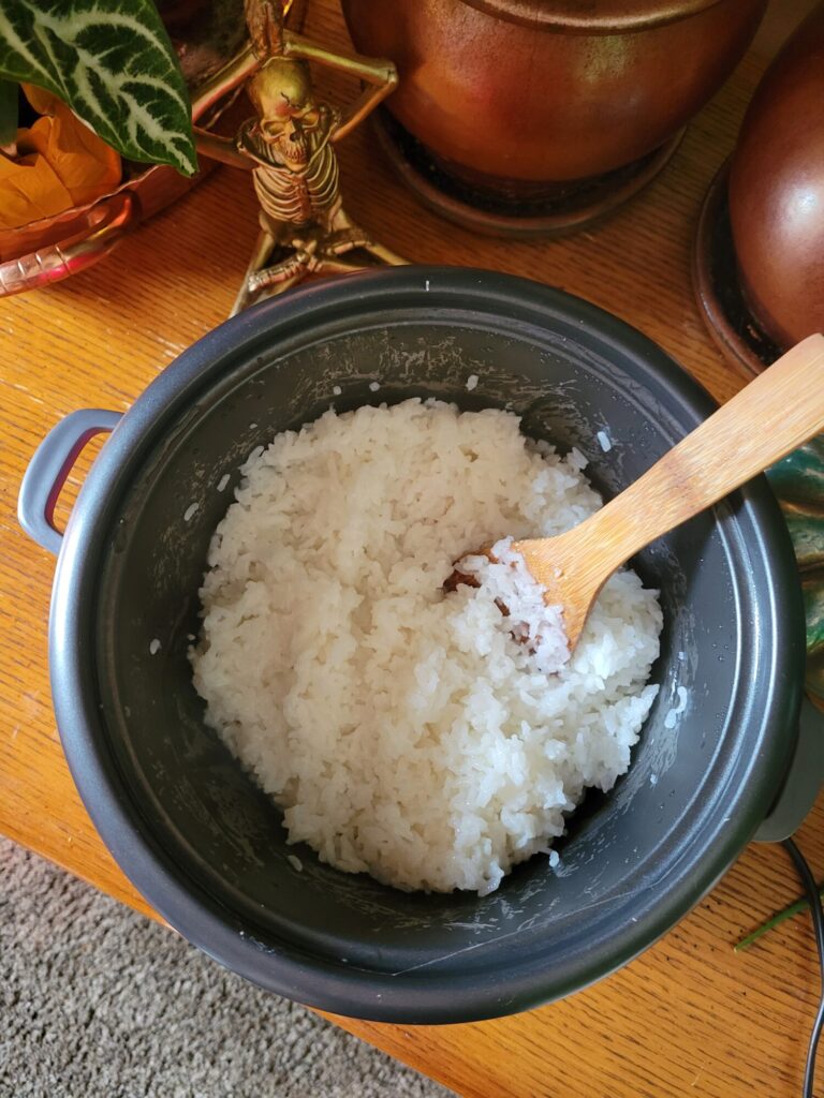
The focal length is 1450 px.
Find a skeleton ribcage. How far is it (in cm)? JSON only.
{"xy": [298, 189], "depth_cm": 54.3}
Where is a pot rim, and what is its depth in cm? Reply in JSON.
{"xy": [176, 876], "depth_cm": 45.5}
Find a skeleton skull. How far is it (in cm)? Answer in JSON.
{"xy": [284, 107], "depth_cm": 50.3}
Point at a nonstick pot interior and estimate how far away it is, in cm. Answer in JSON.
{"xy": [222, 806], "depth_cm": 51.1}
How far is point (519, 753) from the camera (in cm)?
51.5
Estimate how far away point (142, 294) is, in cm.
59.5
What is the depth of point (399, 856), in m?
0.523
